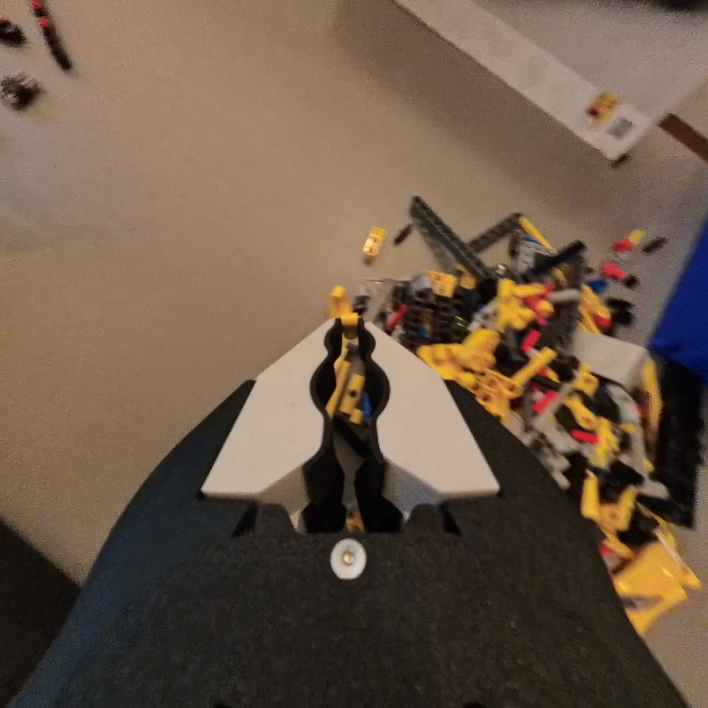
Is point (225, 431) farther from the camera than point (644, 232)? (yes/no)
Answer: No.
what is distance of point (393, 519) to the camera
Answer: 6.5 inches.
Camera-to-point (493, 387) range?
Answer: 5.9 inches.
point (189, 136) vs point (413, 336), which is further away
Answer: Point (189, 136).
